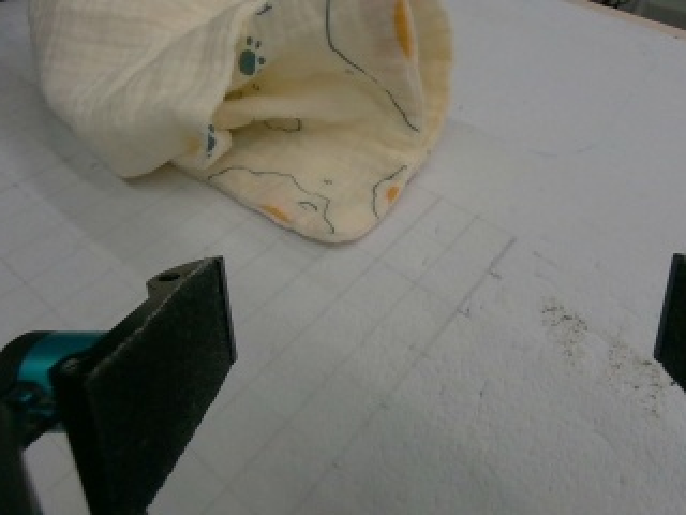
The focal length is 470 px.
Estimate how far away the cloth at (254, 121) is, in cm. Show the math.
Actual size ≈ 17.5 cm
Opposite edges: (67, 121), (442, 121)
Size in the image = 442 − 67 = 375 px
Depth = focal length × actual size / size in the image = 470 × 17.5 / 375 = 21.9 cm
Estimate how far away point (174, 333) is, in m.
0.074
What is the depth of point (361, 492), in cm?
13.8
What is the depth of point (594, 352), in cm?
17.1
